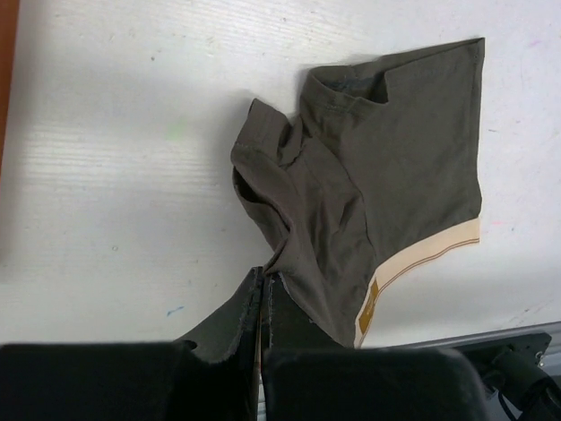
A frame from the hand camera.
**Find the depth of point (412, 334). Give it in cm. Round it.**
44 cm

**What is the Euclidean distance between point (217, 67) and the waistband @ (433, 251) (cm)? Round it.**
30 cm

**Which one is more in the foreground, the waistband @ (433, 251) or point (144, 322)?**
Point (144, 322)

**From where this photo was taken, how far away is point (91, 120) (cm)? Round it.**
23 cm

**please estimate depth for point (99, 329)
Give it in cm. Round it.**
30 cm

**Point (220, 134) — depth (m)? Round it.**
0.26 m

